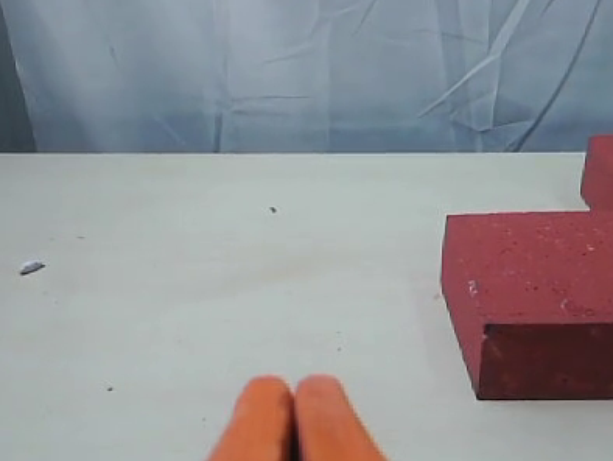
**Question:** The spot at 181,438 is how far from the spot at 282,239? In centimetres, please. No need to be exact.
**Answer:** Estimated: 21 centimetres.

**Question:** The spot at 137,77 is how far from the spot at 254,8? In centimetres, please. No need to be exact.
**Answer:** Estimated: 13 centimetres.

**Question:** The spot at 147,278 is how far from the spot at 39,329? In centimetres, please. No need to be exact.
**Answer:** Estimated: 8 centimetres.

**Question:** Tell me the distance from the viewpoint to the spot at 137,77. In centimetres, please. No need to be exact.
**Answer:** Somewhere near 73 centimetres.

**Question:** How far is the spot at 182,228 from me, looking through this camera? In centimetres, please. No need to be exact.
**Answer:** Around 57 centimetres.

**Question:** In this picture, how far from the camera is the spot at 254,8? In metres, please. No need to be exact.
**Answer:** About 0.69 metres from the camera.

